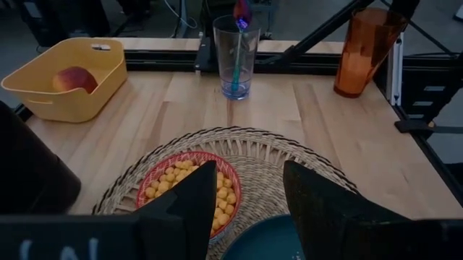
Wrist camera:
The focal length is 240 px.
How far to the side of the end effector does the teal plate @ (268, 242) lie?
right 29 mm
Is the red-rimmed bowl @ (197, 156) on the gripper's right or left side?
left
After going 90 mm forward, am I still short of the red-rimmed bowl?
yes
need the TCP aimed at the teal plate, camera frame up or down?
down
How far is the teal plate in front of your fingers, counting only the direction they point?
~110 mm
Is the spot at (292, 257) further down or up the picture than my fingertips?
down
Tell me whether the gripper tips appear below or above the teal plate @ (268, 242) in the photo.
above
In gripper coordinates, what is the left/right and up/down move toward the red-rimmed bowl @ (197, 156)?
left 58 mm, then down 80 mm
